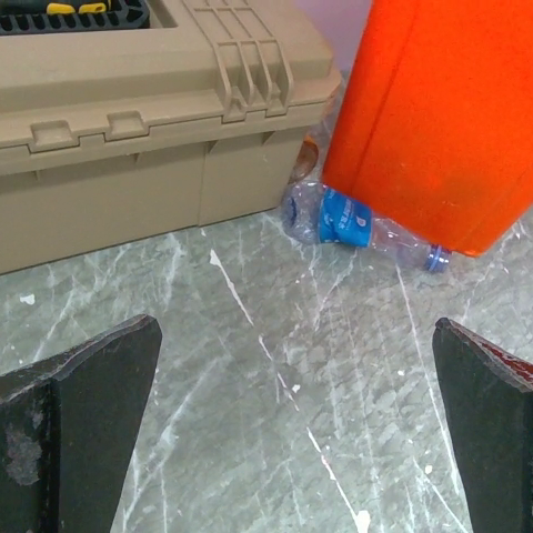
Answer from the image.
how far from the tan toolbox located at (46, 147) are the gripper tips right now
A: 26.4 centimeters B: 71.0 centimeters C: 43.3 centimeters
A
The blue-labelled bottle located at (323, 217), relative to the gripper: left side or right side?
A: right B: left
A
